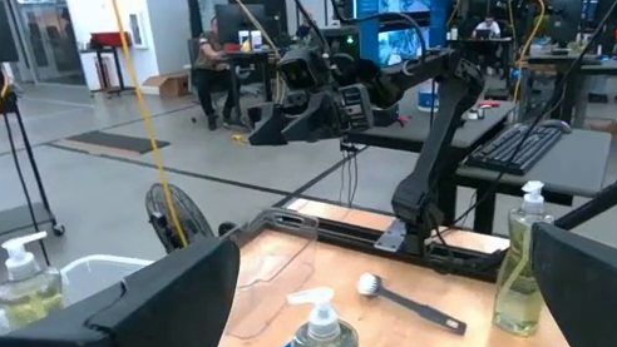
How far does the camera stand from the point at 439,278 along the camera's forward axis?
0.781 metres

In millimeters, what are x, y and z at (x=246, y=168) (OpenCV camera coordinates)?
(-574, -49, 3897)

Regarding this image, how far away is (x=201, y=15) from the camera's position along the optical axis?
19.807 ft

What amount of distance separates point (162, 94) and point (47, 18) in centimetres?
176.2

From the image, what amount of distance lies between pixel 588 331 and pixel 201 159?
4.249m

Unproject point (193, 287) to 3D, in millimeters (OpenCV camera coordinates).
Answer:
(-23, 23, 84)

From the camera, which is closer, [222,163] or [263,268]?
[263,268]

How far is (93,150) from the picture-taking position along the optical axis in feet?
14.679

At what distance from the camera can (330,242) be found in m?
0.931

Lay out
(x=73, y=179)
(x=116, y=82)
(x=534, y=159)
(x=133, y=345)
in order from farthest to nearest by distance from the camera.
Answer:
(x=116, y=82)
(x=73, y=179)
(x=534, y=159)
(x=133, y=345)

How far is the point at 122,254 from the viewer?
8.230ft

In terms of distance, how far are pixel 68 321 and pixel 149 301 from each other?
1.2 centimetres

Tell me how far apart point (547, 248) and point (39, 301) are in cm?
56.6

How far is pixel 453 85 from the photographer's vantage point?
0.752 metres

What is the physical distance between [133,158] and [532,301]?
4.176 metres

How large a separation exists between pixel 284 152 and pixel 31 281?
3815 mm

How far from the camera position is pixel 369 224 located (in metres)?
0.998

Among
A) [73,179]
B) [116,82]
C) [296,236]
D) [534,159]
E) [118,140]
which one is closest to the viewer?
[296,236]

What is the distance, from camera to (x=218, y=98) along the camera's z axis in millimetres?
5433

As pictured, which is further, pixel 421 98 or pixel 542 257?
pixel 421 98

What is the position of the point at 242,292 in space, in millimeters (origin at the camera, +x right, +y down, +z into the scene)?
(-121, 223, 774)

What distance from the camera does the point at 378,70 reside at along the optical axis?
600mm

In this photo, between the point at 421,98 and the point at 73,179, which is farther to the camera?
the point at 73,179
